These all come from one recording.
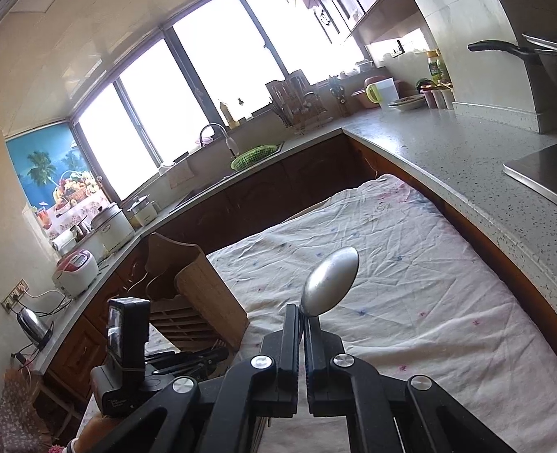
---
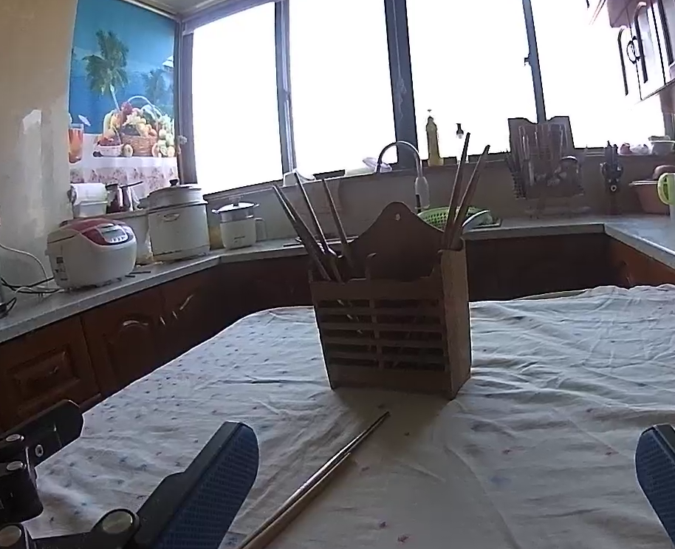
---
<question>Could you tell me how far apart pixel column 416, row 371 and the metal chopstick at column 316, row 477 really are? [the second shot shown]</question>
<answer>0.158 metres.</answer>
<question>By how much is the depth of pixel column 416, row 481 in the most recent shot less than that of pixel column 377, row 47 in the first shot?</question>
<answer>1.067 metres.</answer>
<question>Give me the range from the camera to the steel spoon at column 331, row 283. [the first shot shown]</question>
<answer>0.103 metres.</answer>
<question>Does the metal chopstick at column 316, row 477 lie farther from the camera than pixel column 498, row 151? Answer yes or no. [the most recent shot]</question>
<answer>No.</answer>
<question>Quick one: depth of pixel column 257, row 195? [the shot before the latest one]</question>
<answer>1.371 metres.</answer>
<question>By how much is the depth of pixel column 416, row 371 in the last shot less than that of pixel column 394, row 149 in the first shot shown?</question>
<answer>0.125 metres.</answer>
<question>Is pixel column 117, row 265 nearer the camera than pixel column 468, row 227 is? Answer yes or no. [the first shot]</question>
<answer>No.</answer>
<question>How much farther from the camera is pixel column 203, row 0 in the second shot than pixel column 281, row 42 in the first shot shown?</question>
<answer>0.779 metres.</answer>
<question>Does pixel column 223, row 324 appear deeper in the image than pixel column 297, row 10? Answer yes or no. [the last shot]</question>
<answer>No.</answer>
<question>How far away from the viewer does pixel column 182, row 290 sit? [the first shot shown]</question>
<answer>0.279 metres.</answer>
